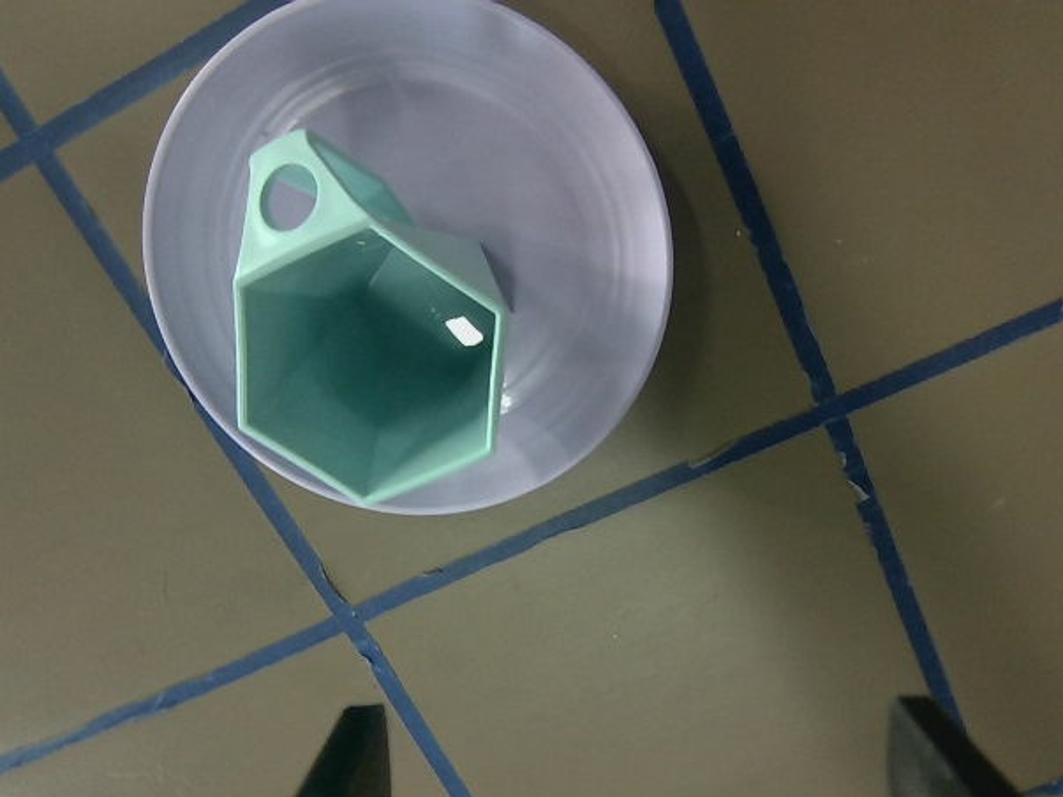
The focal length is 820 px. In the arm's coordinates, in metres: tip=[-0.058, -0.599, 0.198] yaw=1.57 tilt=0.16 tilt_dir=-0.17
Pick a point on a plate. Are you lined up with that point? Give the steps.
Plate: at (503, 141)
Where the gripper would land: (611, 434)
Gap right in the image ≈ -0.041 m
Gap up in the image ≈ 0.122 m
Image right, in the arm's axes = (cos(yaw), sin(yaw)) = (cos(1.57), sin(1.57)) = (0.001, 1.000)
Image up, in the arm's axes = (-sin(yaw), cos(yaw)) = (-1.000, 0.001)
Move = gap right × image right + gap up × image up = -0.041 × (0.001, 1.000) + 0.122 × (-1.000, 0.001) = (-0.122, -0.041) m
Target = tip + move = (-0.058, -0.599) + (-0.122, -0.041) = (-0.180, -0.640) m
Distance to move = √((-0.122)² + (-0.041)²) = 0.129 m
Lined up (within 0.02 m)? 0.129 ≥ 0.02, so no
